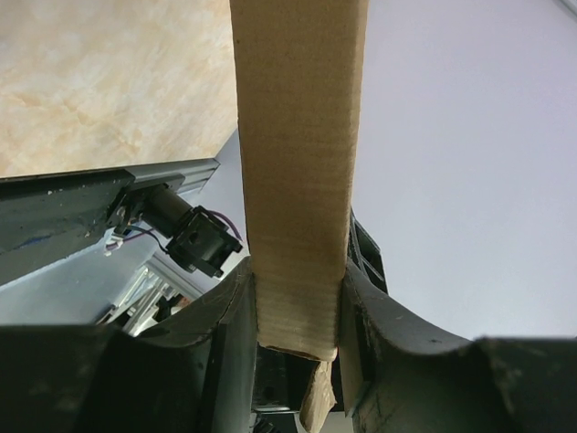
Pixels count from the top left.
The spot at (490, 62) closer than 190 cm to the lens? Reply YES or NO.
YES
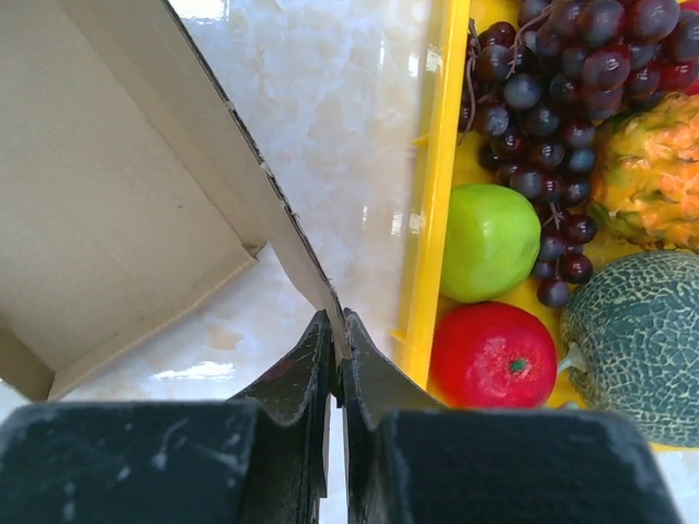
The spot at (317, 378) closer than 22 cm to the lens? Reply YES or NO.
YES
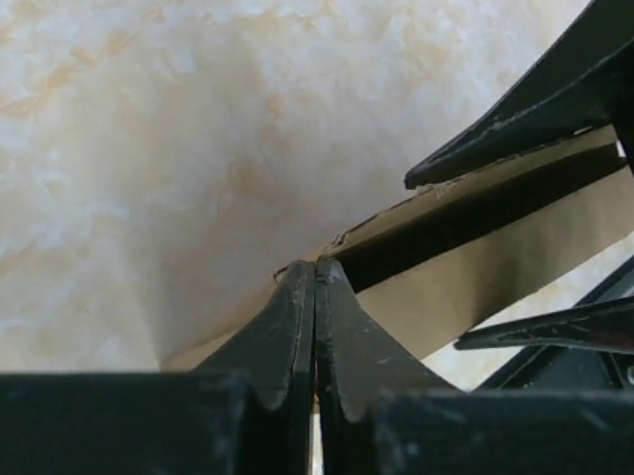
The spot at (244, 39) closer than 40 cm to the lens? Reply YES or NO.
YES
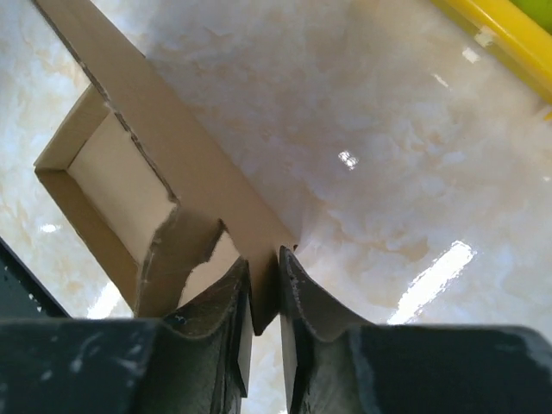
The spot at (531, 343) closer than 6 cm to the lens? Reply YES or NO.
YES
